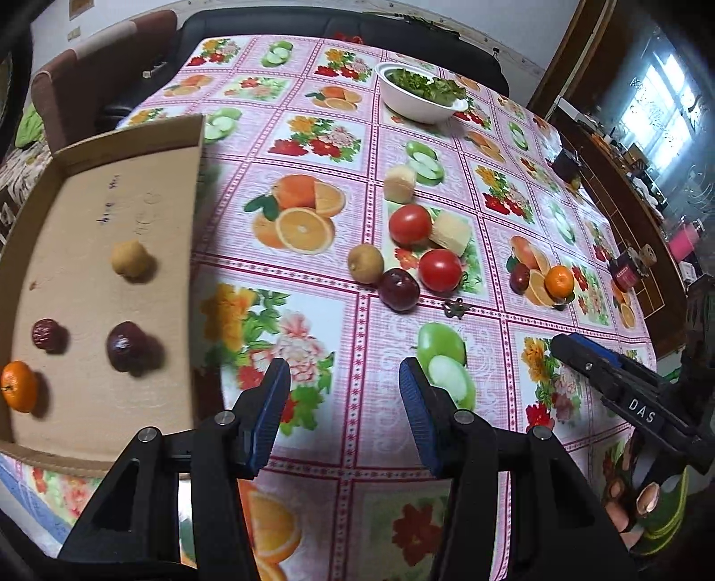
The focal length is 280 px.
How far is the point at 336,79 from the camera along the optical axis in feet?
1.16

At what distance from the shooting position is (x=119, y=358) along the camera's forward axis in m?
0.11

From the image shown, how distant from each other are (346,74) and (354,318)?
427 mm

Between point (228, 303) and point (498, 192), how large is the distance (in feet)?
1.10

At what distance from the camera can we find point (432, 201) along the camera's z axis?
0.26 m

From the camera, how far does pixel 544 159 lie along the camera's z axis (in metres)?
0.42

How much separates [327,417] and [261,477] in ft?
0.17

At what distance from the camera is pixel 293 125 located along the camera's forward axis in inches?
10.92

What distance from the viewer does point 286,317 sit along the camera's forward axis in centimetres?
17.2

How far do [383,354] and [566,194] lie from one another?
478mm

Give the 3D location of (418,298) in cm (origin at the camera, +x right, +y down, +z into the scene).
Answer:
(5.0, 0.4, 18.4)

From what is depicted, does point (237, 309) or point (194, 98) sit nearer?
point (237, 309)

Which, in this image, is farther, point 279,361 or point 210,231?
point 210,231

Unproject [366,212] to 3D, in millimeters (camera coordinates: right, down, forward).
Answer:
(19, -69, 230)

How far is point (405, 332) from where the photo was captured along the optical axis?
18.4 cm

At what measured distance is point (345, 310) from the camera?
0.599 feet

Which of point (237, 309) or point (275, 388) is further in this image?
point (237, 309)
